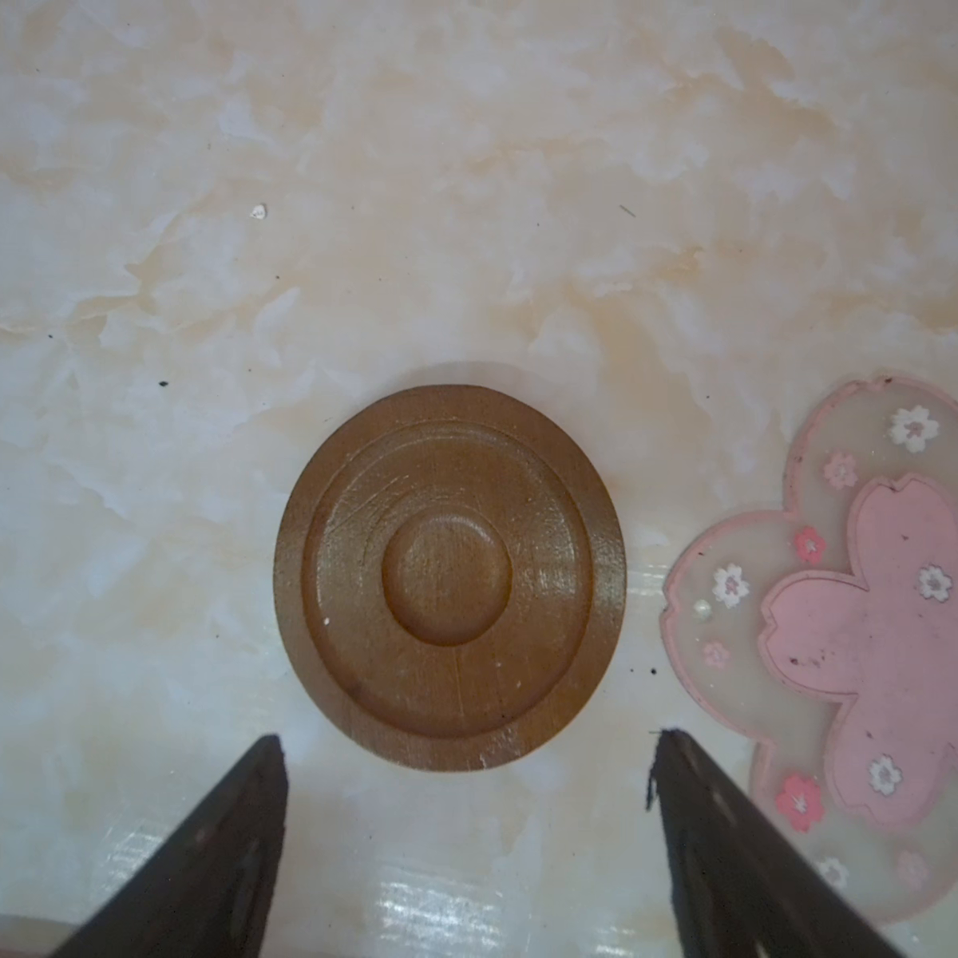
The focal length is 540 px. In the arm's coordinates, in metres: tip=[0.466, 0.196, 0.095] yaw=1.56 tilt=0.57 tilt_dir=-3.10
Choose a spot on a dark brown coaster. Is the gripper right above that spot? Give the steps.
Dark brown coaster: at (445, 573)
Going straight down, the gripper lands at: (473, 671)
Offset right in the image ≈ -0.008 m
Offset up in the image ≈ 0.028 m
Image right, in the arm's axes = (cos(yaw), sin(yaw)) = (cos(1.56), sin(1.56)) = (0.011, 1.000)
Image up, in the arm's axes = (-sin(yaw), cos(yaw)) = (-1.000, 0.011)
Move = offset right × image right + offset up × image up = -0.008 × (0.011, 1.000) + 0.028 × (-1.000, 0.011) = (-0.028, -0.008) m
New position = tip + move = (0.466, 0.196) + (-0.028, -0.008) = (0.438, 0.188) m
Length of the move = √((-0.028)² + (-0.008)²) = 0.029 m
Lined up (within 0.02 m)? 0.029 ≥ 0.02, so no
